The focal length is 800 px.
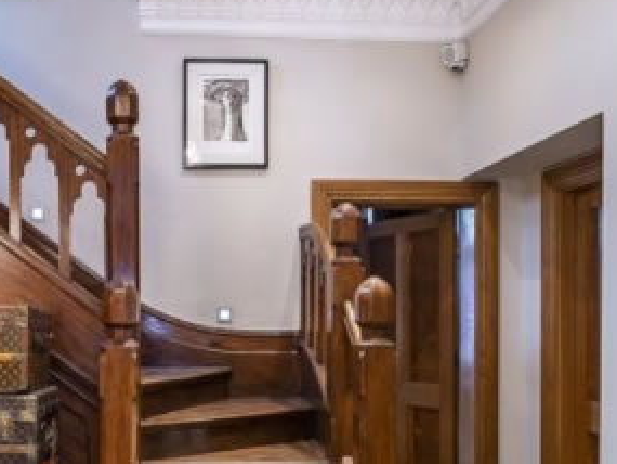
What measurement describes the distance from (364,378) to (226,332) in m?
1.62

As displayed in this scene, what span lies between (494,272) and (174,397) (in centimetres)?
205

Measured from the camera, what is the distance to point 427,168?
4.79 m

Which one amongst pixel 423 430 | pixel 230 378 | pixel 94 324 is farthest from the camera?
pixel 423 430

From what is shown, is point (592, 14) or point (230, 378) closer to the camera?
point (592, 14)

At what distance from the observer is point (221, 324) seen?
14.6 feet

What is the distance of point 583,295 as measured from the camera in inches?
170

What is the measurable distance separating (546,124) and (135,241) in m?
1.95

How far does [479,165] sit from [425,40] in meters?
0.82

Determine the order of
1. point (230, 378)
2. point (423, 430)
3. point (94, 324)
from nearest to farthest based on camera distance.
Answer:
1. point (94, 324)
2. point (230, 378)
3. point (423, 430)

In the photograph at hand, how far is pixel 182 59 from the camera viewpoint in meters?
4.54

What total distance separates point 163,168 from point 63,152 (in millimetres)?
1130

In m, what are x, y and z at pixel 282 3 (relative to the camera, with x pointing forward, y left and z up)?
(4.60, 0.16, 1.26)

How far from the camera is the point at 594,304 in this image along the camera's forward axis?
4.29 metres

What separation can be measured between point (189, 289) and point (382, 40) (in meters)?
1.80

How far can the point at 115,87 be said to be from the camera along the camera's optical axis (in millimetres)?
3152

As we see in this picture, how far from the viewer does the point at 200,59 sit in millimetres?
4544

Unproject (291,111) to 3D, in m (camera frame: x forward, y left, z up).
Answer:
(4.64, 0.11, 0.67)

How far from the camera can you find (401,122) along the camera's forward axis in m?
4.77

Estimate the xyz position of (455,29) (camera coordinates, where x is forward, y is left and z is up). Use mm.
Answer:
(4804, -816, 1133)

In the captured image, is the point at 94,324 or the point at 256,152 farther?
the point at 256,152

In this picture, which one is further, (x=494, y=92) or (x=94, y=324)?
(x=494, y=92)

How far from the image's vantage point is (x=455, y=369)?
4921mm
